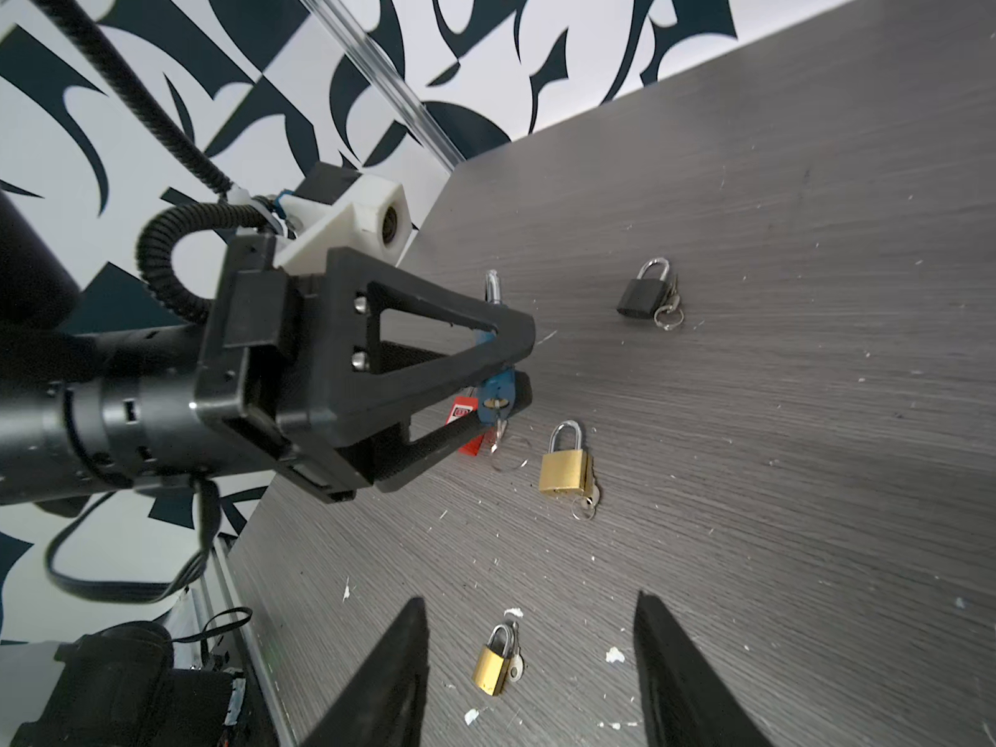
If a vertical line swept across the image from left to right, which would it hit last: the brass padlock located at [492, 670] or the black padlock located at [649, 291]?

the black padlock

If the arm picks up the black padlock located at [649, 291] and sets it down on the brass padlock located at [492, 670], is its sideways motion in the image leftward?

yes

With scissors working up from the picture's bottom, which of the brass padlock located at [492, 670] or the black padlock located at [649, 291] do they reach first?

the brass padlock

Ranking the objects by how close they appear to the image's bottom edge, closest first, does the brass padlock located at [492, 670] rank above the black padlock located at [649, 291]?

yes

